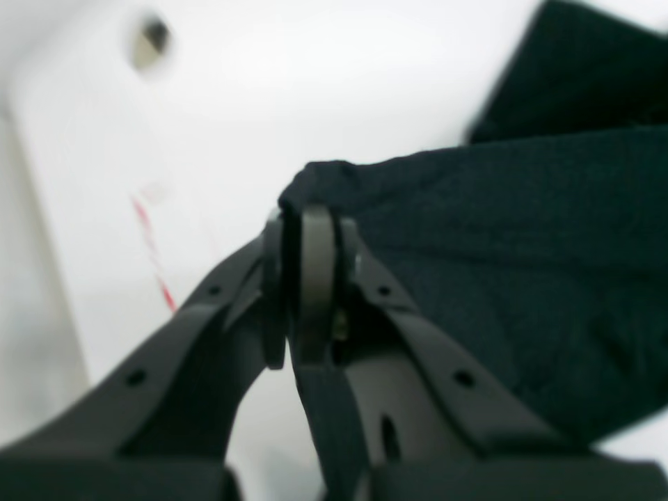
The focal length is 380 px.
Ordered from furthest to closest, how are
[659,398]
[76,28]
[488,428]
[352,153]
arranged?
[76,28], [352,153], [659,398], [488,428]

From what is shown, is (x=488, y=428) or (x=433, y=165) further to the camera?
(x=433, y=165)

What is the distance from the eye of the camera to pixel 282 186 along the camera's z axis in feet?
1.224

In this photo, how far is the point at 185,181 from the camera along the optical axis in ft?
1.376

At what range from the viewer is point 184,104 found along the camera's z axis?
426mm

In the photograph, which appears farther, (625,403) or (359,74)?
(359,74)

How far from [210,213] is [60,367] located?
1.282 feet

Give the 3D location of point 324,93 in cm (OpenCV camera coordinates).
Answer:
(-1.0, -15.0, 36.3)

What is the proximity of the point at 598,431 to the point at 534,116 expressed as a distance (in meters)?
0.219

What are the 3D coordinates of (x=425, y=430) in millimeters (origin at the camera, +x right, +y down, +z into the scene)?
(15, 29, 63)

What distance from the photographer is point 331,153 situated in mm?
358

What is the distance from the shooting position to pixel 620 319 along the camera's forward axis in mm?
257

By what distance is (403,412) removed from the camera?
7.1cm

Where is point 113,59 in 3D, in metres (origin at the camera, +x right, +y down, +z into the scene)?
(-0.291, -0.252, 0.476)

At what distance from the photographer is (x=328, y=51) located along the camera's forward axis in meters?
0.363

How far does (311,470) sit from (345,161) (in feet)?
0.940

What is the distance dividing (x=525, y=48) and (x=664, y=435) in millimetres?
289

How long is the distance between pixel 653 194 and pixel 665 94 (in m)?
0.074

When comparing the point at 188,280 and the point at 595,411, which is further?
the point at 188,280

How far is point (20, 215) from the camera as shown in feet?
1.889

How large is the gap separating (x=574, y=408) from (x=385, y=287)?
247mm

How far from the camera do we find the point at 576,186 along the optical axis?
0.264 metres

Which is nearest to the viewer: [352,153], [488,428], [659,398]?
[488,428]
